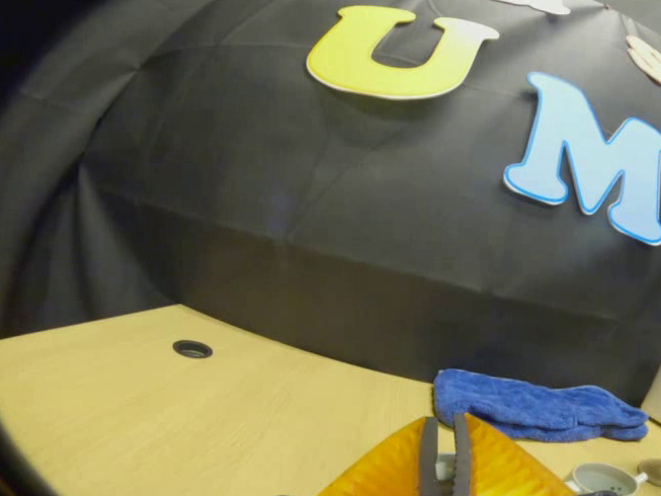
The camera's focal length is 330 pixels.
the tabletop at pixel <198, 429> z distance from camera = 9.0 inches
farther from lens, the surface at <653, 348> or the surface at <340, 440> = the surface at <653, 348>
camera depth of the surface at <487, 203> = 18.8 inches
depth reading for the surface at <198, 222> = 21.8 inches
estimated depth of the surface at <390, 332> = 19.7 inches
